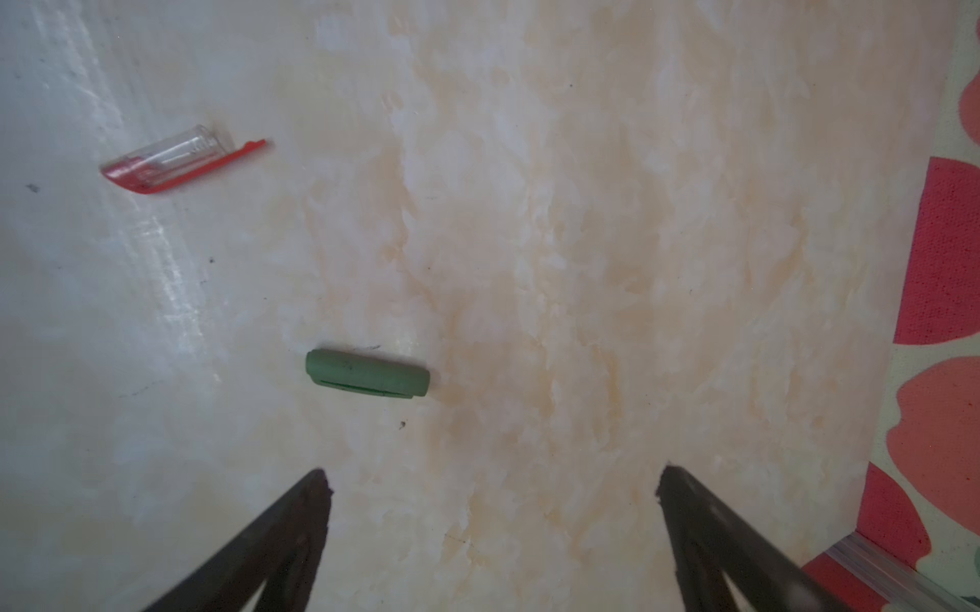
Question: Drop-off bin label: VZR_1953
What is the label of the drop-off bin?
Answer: The drop-off bin label is VZR_1953.

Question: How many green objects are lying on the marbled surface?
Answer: There is one green object on the surface.

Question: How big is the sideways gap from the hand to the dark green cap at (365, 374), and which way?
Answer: left: 2.4 in

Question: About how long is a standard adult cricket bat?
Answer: A little under one metre.

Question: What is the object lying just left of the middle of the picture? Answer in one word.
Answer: Cap

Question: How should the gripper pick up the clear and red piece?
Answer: Gently, across its narrow sides.

